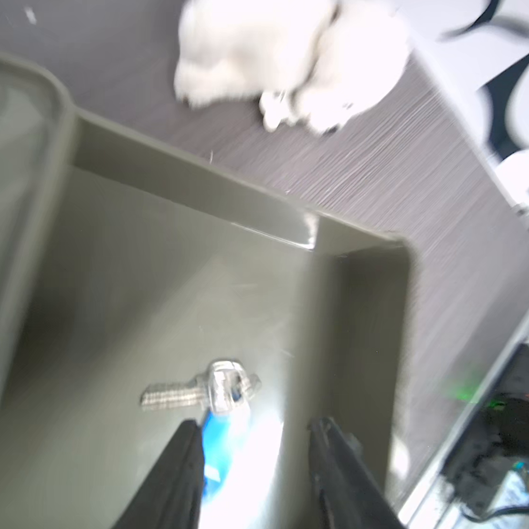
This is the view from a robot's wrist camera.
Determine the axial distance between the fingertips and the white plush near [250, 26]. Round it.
The white plush near [250, 26] is 25 cm ahead.
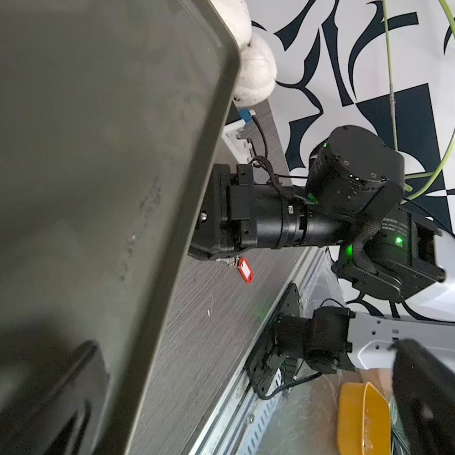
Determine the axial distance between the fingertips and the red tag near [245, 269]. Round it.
The red tag near [245, 269] is 34 cm ahead.
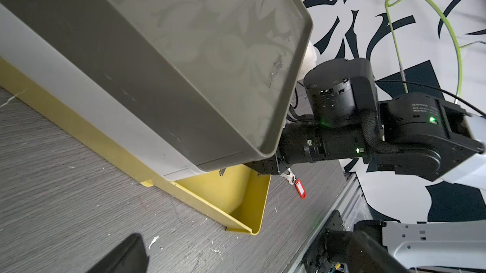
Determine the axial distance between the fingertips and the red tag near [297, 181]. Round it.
The red tag near [297, 181] is 34 cm ahead.
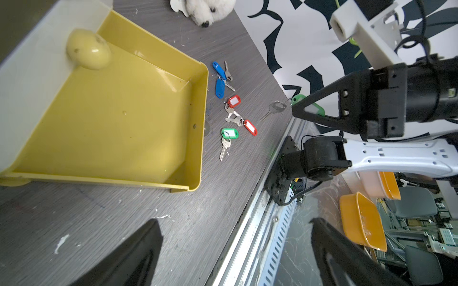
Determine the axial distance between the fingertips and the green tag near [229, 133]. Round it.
The green tag near [229, 133] is 26 cm ahead.
